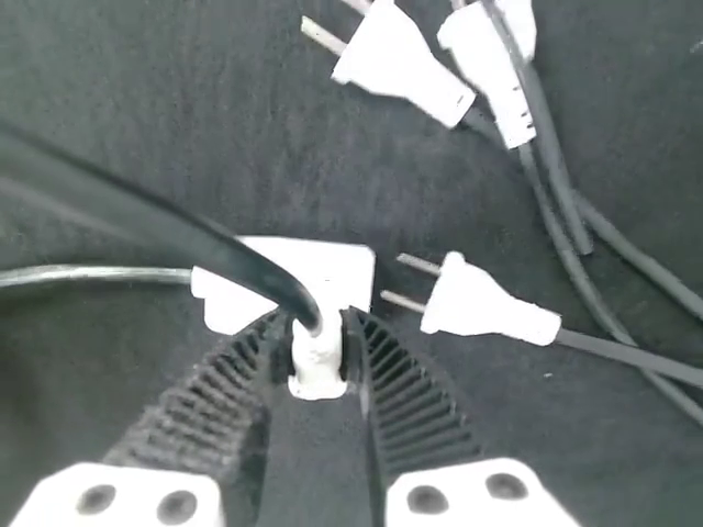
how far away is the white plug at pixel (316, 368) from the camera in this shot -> Approximately 11.9 centimetres.
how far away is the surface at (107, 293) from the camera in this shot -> Approximately 17.2 centimetres.
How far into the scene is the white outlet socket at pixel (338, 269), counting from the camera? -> Approximately 14.7 centimetres.
